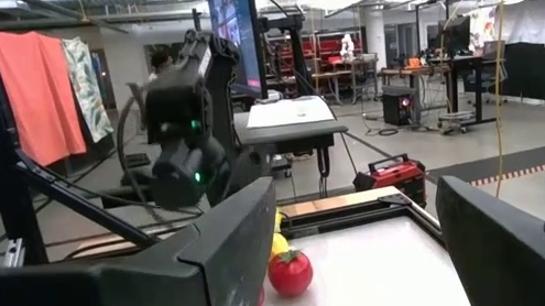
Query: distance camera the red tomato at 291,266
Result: It's 21.7 inches away.
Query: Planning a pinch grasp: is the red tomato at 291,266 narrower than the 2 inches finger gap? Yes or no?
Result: no
